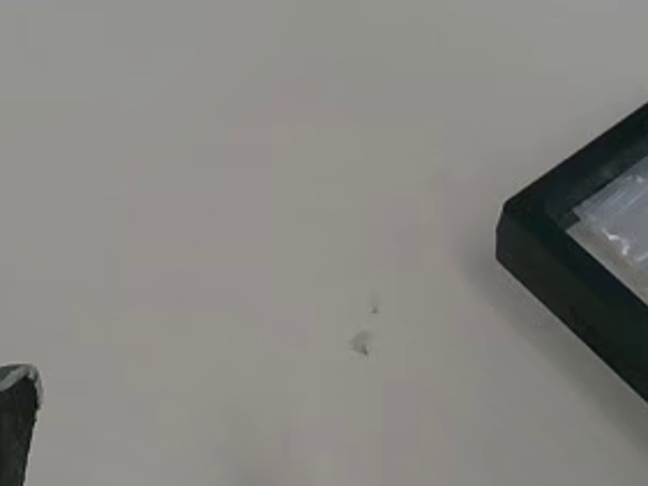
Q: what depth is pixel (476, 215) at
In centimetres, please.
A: 22.7 centimetres
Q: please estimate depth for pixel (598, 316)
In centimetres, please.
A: 19.7 centimetres
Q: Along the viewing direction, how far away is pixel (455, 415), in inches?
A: 7.8 inches
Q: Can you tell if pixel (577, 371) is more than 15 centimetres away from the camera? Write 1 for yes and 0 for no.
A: 1
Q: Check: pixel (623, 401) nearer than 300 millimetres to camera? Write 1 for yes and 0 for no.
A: 1
